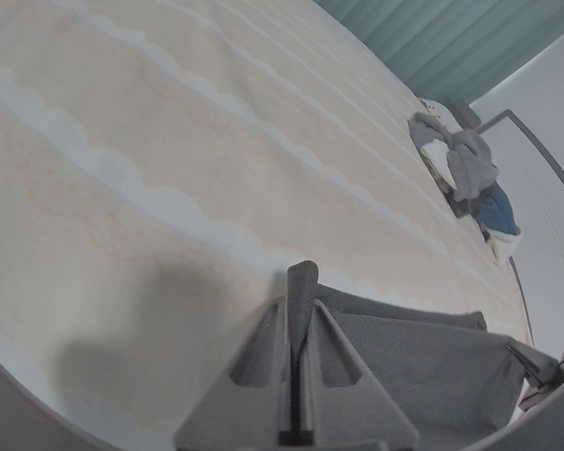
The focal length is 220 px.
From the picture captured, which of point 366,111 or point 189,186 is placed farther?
point 366,111

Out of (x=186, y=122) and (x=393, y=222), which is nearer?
(x=186, y=122)

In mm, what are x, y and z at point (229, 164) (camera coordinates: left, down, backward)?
(26, -29, -103)

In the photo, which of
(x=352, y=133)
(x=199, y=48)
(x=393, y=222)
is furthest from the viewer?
(x=352, y=133)

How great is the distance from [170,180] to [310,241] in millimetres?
73

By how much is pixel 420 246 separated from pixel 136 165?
22.7cm

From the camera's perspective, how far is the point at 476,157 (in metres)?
0.282

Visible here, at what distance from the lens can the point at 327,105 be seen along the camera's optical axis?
19.4cm

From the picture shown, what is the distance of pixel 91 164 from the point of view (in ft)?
0.217

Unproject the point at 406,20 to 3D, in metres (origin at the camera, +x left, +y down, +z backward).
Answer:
(-0.733, -1.179, -0.822)

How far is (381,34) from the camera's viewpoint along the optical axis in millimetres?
938

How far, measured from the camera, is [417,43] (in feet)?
3.023

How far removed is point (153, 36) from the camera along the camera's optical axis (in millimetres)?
100

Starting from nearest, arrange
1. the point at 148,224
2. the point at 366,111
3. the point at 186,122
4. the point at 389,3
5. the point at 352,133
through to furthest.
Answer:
the point at 148,224
the point at 186,122
the point at 352,133
the point at 366,111
the point at 389,3

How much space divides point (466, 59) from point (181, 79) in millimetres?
1797

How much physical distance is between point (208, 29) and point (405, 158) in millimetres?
286

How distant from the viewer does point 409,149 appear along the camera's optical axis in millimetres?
311

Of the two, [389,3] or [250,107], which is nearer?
[250,107]

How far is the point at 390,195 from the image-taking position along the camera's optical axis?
7.55 inches

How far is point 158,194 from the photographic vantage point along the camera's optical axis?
0.079 meters

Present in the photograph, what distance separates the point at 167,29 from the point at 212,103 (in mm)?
81

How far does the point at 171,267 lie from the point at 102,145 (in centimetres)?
5.6

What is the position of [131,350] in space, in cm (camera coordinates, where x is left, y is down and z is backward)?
(4.6, 4.0, -5.7)
